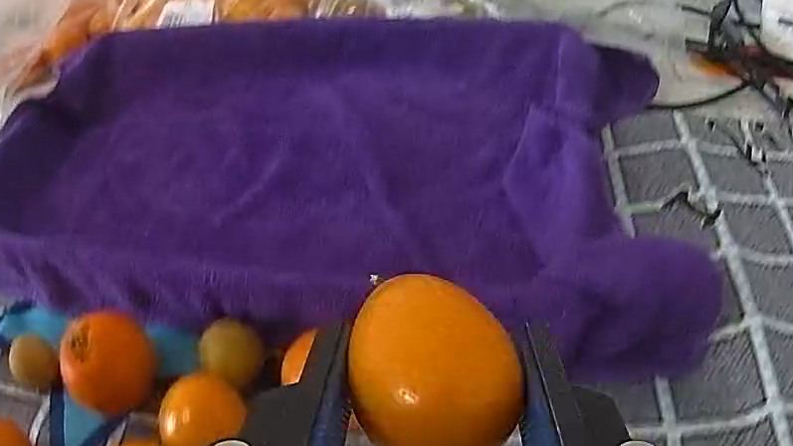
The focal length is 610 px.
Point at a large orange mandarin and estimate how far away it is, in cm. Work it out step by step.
Location: (435, 370)
Edge pixels: (348, 375), (520, 375)
Span in pixels = 520 - 348 = 172 px
True span ~ 2.9 cm
Depth = focal length * true span / span in pixels = 610 * 2.9 / 172 = 10.3 cm
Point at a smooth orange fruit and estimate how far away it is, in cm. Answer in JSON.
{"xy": [109, 357], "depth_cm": 20.3}
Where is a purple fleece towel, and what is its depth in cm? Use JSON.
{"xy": [231, 168], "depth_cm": 31.8}
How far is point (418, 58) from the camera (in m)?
0.37
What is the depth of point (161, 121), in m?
0.36
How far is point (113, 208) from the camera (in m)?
0.30
